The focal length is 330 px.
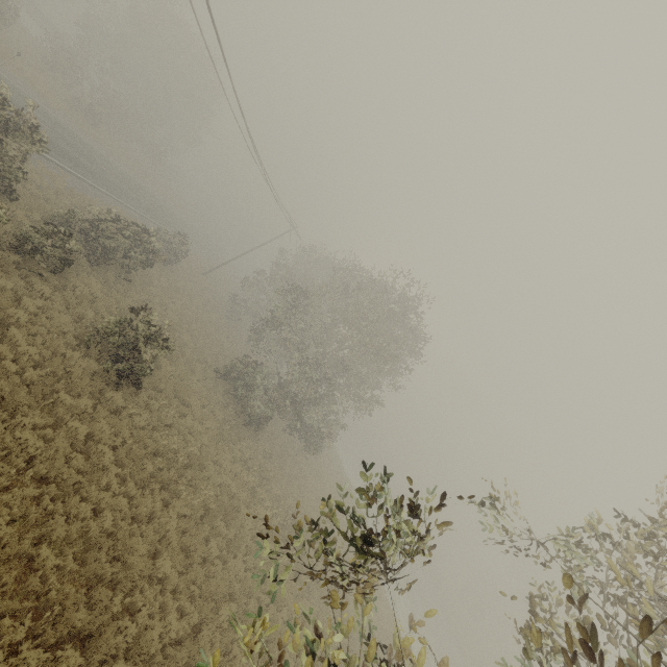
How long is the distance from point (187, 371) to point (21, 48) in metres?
32.9

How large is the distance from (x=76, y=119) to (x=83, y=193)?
563 inches

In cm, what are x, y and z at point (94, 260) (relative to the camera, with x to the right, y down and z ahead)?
(-1188, -365, 1656)

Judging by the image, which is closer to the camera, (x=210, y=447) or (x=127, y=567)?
(x=127, y=567)

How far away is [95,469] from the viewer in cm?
945

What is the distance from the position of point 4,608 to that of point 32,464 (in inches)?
129

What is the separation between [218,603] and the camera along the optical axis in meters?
10.7

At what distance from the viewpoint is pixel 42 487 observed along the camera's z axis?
823 cm

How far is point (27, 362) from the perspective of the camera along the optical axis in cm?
1005

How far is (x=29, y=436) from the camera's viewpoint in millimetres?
8273

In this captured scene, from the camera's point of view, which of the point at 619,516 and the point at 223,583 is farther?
the point at 223,583

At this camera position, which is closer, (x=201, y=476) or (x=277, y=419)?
(x=201, y=476)

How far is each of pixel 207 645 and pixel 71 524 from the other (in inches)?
200

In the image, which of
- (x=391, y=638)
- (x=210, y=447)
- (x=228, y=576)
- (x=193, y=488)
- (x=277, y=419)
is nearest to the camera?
(x=228, y=576)

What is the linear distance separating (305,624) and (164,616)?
786 centimetres

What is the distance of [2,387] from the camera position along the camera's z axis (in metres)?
8.77

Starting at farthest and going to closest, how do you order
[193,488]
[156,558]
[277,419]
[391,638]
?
1. [277,419]
2. [391,638]
3. [193,488]
4. [156,558]

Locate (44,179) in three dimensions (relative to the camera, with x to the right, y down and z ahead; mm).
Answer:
(-15393, -8182, 17750)
